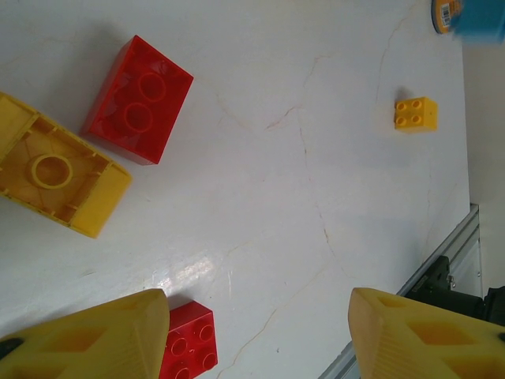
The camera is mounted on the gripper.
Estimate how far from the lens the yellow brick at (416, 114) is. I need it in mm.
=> roughly 334 mm
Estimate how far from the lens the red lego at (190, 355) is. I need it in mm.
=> roughly 159 mm
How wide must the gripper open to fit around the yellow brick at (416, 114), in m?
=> roughly 0.046 m
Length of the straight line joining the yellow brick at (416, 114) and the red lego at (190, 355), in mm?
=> roughly 320 mm
